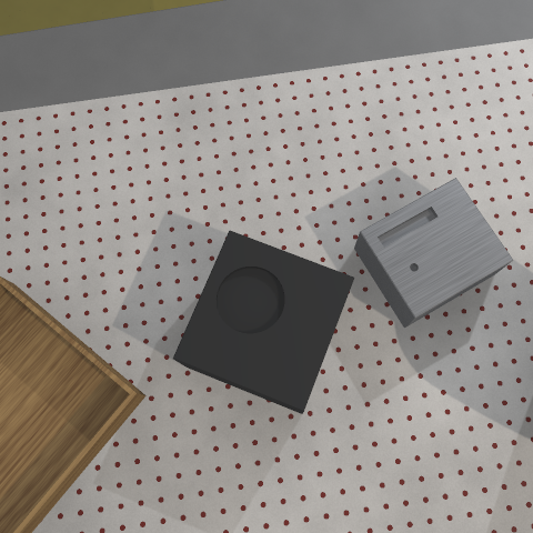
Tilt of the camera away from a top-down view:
15°
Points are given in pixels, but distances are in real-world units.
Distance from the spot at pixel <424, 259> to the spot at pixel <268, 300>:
8.5cm
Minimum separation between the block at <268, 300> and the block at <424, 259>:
1.8cm
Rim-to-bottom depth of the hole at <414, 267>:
0.4cm
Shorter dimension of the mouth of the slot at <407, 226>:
0.7cm
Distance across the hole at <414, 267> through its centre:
0.4cm
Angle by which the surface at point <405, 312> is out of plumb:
1°
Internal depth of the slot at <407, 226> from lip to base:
0.4cm
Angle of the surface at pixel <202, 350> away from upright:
90°
